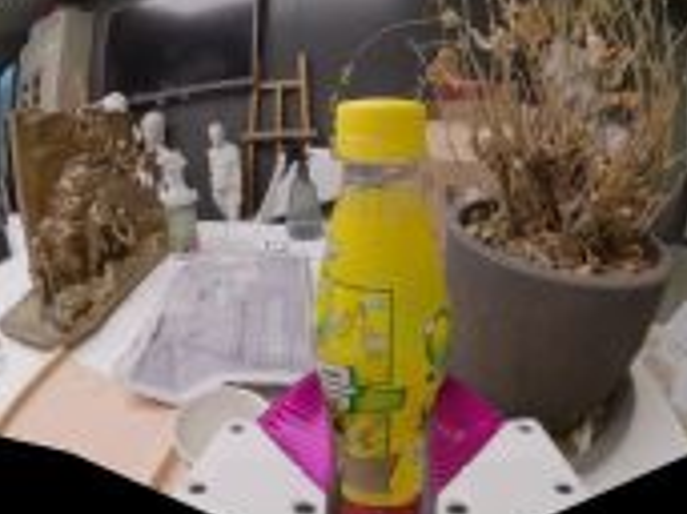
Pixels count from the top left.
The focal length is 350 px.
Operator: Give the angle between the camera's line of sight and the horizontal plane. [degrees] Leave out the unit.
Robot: 25
